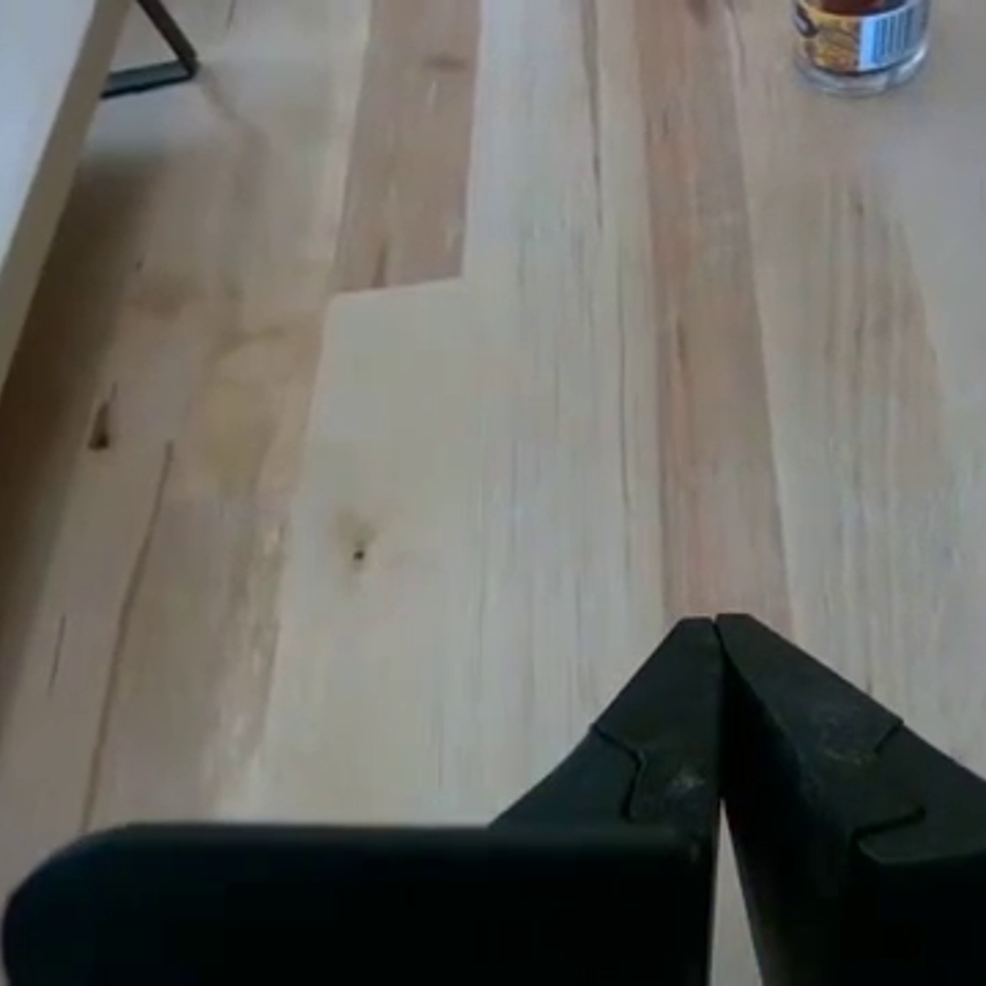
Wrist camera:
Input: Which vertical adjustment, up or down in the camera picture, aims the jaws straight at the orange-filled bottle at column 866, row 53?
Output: up
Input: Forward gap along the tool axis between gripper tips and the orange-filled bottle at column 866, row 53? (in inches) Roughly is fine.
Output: 8
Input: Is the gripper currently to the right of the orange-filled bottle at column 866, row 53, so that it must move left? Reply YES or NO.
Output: NO
